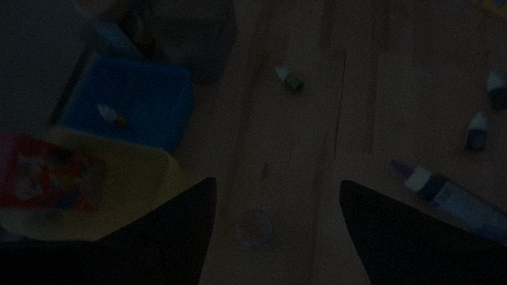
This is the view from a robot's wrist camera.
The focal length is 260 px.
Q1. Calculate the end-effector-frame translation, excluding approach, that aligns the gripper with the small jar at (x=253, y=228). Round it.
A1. You'd go 0 in left and 4 in down.

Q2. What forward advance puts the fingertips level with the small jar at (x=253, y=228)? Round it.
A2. 5 in in the pointing direction.

